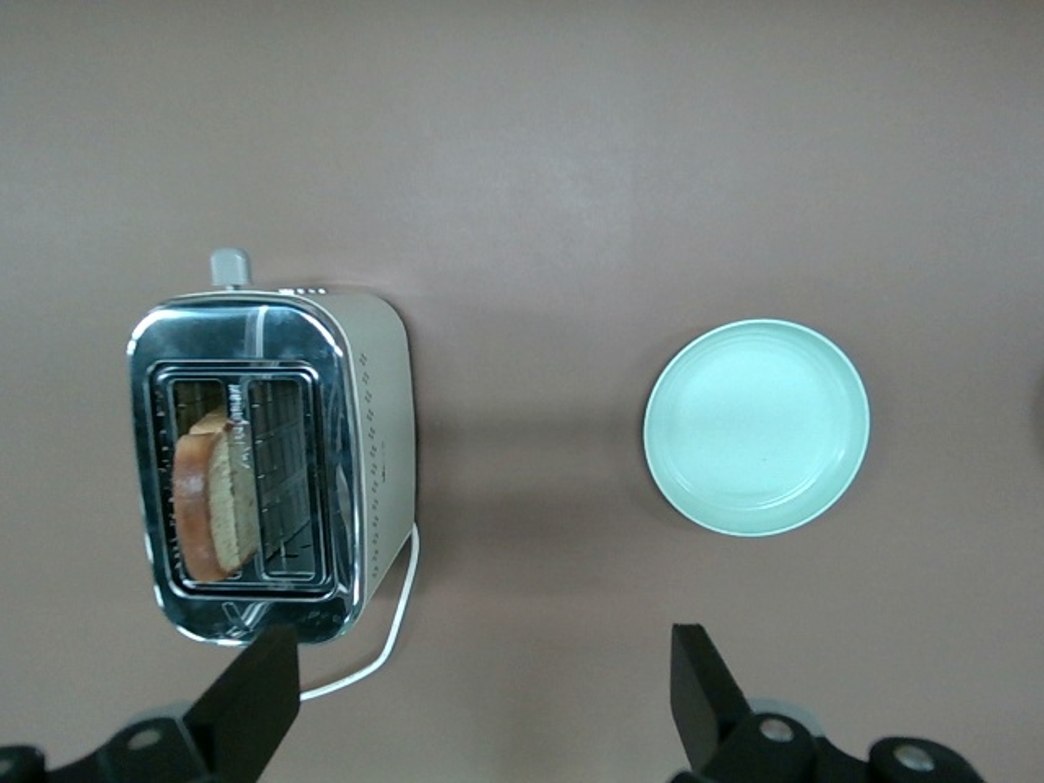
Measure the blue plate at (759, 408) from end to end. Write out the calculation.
True size ≈ 19.9 cm
Opposite edges: (645, 428), (868, 428)
Size in pixels = 868 - 645 = 223 px
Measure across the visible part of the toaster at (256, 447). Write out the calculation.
True size ≈ 20.9 cm
Opposite edges: (137, 457), (414, 434)
Size in pixels = √((414 - 137)² + (457 - 434)²) = 278 px
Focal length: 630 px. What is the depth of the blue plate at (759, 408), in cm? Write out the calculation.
Depth = focal length × true size / size in pixels = 630 × 19.9 / 223 = 56.2 cm
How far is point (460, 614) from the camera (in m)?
0.633
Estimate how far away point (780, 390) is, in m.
0.570
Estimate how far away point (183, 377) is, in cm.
41.6
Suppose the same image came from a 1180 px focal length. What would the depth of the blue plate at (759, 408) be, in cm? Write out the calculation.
Depth = focal length × true size / size in pixels = 1180 × 19.9 / 223 = 105.3 cm
